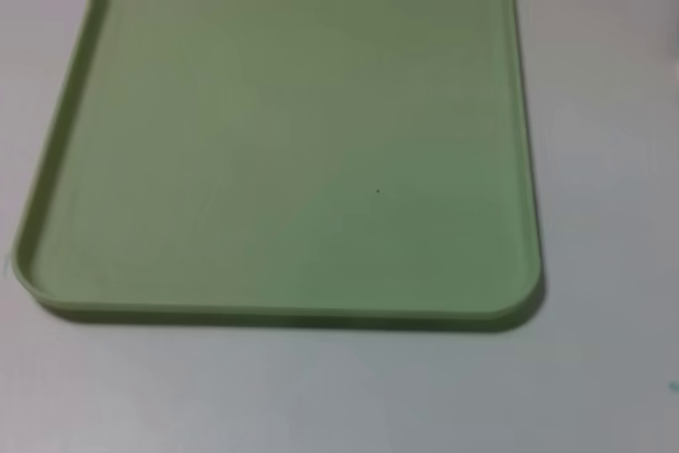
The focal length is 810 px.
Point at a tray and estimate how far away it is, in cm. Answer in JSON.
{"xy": [281, 161], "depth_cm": 46.0}
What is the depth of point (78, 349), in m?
0.390
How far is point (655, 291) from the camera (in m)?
0.433
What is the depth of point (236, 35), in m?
0.512
